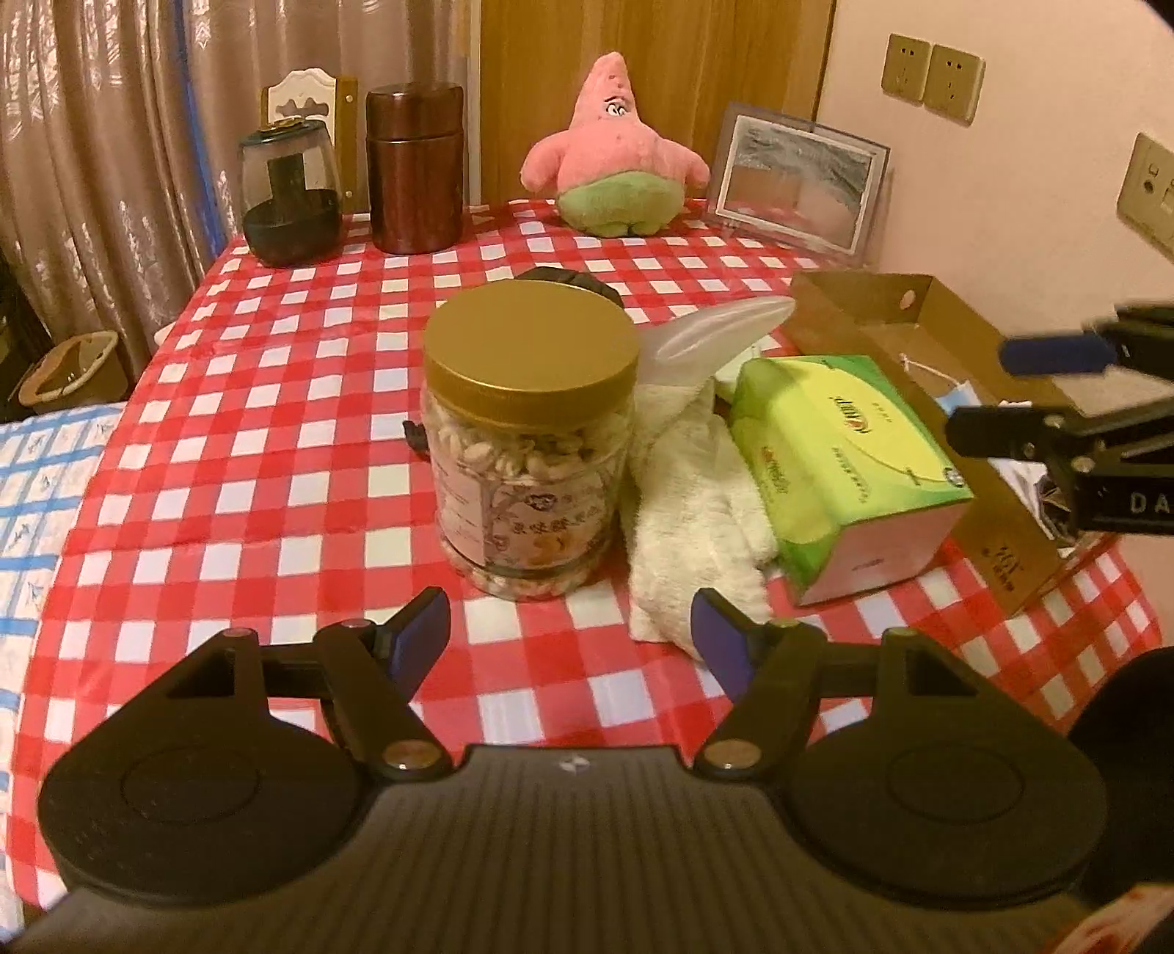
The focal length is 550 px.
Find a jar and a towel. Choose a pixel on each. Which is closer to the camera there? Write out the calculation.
Jar: pixel (527, 365), depth ≈ 21.0 cm
Towel: pixel (695, 525), depth ≈ 26.8 cm
Depths: 21.0 < 26.8
Answer: jar
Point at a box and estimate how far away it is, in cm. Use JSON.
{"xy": [825, 312], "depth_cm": 41.4}
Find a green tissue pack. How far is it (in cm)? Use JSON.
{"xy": [862, 494], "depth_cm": 23.4}
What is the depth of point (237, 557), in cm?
28.6
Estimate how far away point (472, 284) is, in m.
0.531
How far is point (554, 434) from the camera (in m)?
0.215
